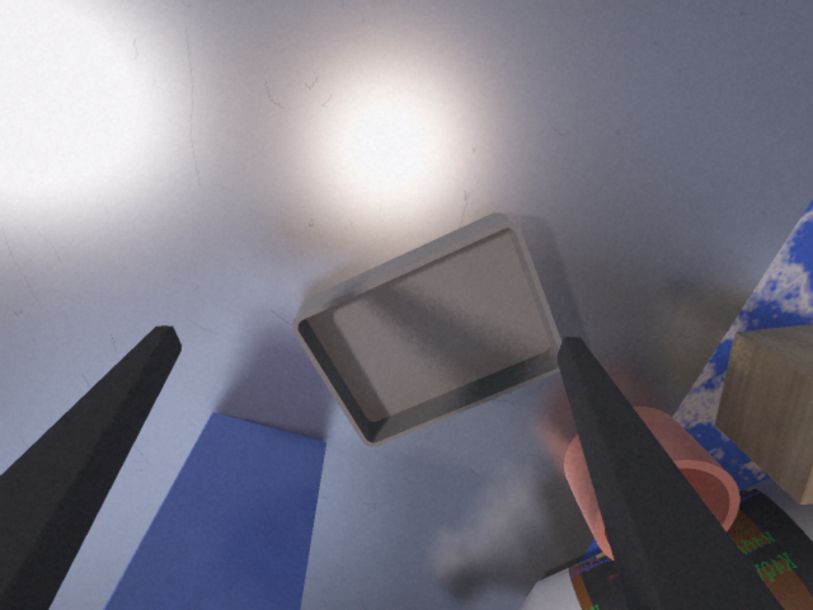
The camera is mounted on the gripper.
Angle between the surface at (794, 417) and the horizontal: 90 degrees
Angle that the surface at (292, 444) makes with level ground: 90 degrees
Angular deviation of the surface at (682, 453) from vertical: 0 degrees
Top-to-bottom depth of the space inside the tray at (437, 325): 13 mm
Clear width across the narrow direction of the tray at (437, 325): 58 mm
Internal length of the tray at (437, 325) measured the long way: 80 mm
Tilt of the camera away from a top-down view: 23 degrees
